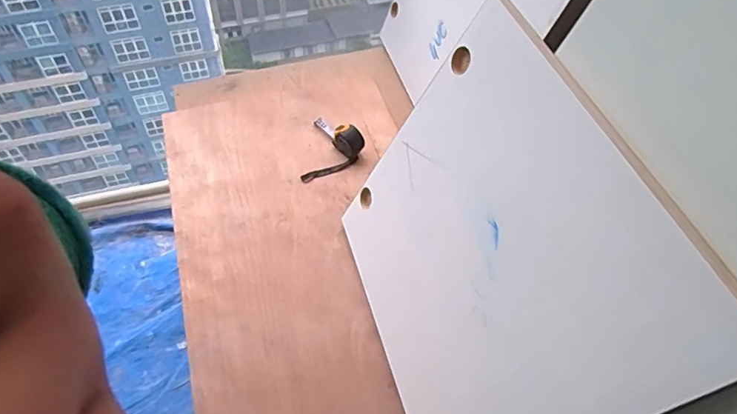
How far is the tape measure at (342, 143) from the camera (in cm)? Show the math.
Edges: (320, 117), (303, 183)
Physical size ≈ 13.2 cm
Apparent size = √((320 − 303)² + (183 − 117)²) = 68 px
Focal length ≈ 520 px
Depth = focal length × physical size / apparent size = 520 × 13.2 / 68 = 100.9 cm
